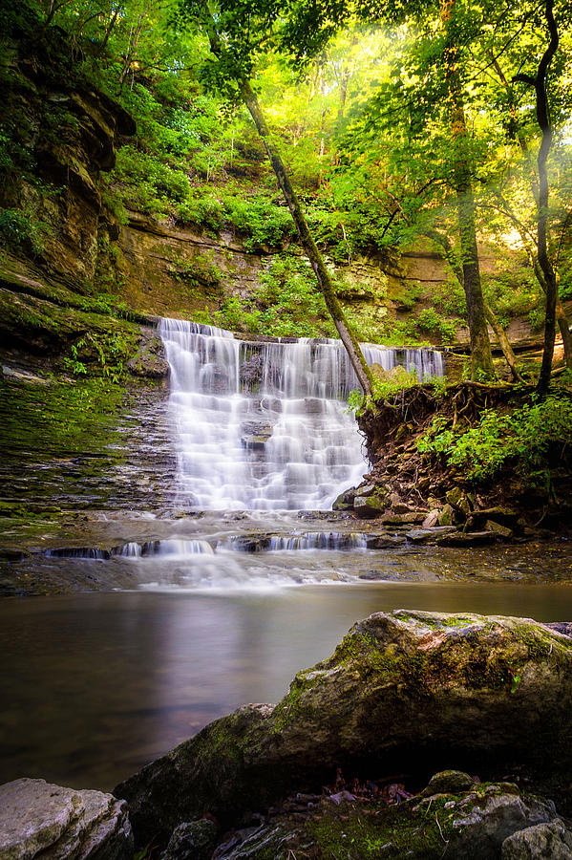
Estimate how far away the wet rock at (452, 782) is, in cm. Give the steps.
Opposite edges: (423, 790), (476, 784)
True span ≈ 13.3 cm
Span in pixels = √((476 − 423)² + (790 − 784)²) = 53 px
Focal length ≈ 400 px
Depth = focal length × true span ÷ span in pixels = 400 × 13.3 ÷ 53 = 100.4 cm
